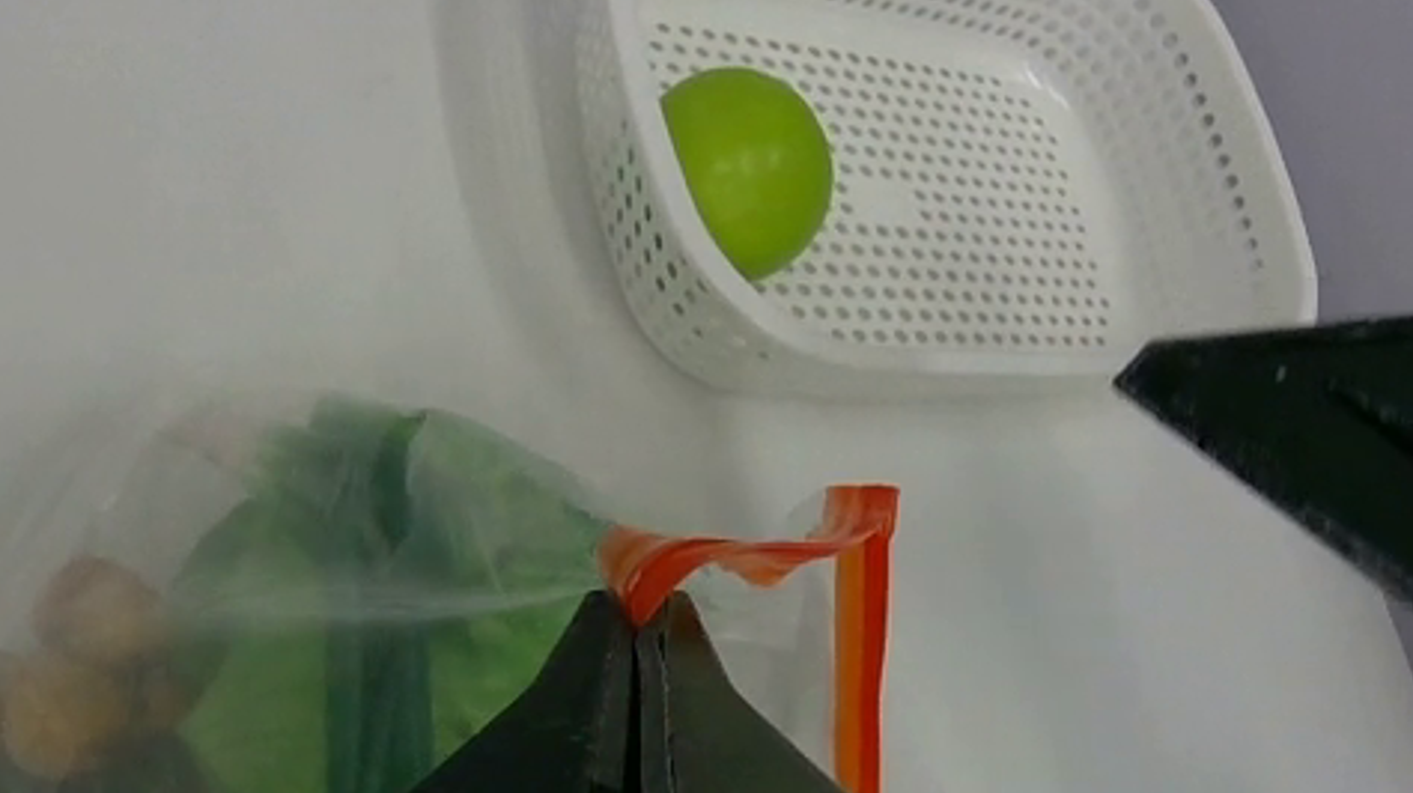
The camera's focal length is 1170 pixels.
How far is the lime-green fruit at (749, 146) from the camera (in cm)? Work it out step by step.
True size ≈ 7.4 cm
Opposite edges: (711, 70), (801, 251)
Apparent size = √((801 - 711)² + (251 - 70)²) = 202 px
Distance from the camera = focal length · true size / apparent size = 1170 · 7.4 / 202 = 42.9 cm
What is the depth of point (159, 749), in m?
0.319
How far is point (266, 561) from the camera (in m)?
0.358
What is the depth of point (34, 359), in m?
0.356
